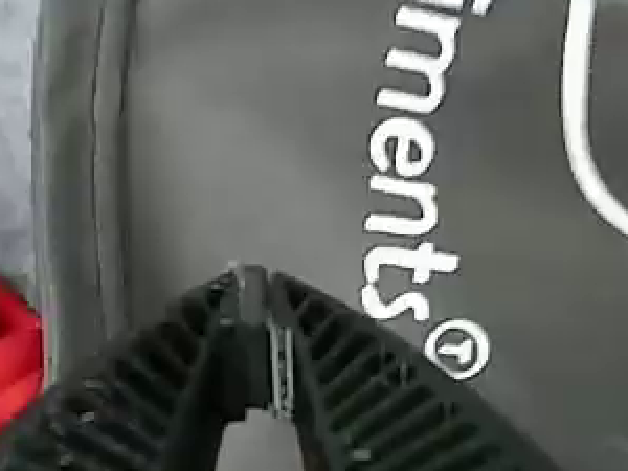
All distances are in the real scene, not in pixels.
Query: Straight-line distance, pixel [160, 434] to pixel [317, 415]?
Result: 1.6 centimetres
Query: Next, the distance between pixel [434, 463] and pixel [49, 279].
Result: Around 10.0 centimetres.
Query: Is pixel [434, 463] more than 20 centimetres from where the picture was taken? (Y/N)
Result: N
